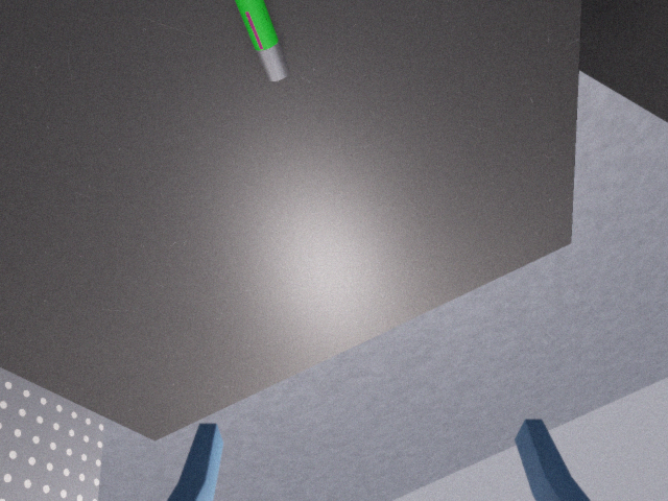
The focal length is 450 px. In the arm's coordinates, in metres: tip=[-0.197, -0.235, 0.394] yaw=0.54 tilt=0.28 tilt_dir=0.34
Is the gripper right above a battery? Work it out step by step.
Battery: pixel (264, 38)
Spot straight below the gripper: (236, 52)
Offset right in the image ≈ 0.020 m
Offset up in the image ≈ 0.014 m
Image right, in the arm's axes = (cos(yaw), sin(yaw)) = (cos(0.54), sin(0.54)) = (0.858, 0.514)
Image up, in the arm's axes = (-sin(yaw), cos(yaw)) = (-0.514, 0.858)
Move = offset right × image right + offset up × image up = 0.020 × (0.858, 0.514) + 0.014 × (-0.514, 0.858) = (0.010, 0.022) m
Goal = tip + move = (-0.197, -0.235) + (0.010, 0.022) = (-0.187, -0.213) m
Length of the move = √(0.010² + 0.022²) = 0.024 m
Lined up (within 0.02 m)? 0.024 ≥ 0.02, so no
